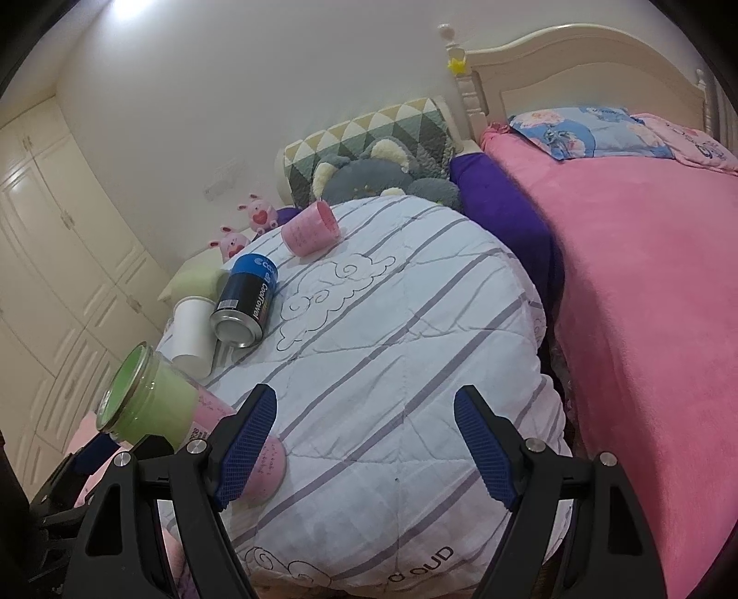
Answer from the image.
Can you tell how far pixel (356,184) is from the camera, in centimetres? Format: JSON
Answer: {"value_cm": 87.3}
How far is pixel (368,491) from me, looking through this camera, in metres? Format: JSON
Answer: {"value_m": 0.155}
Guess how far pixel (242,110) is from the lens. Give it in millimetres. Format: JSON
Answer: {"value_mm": 961}
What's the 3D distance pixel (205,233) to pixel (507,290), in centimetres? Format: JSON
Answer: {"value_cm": 178.2}
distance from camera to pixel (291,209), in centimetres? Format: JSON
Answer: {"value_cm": 106.5}
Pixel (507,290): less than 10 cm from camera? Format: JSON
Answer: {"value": false}
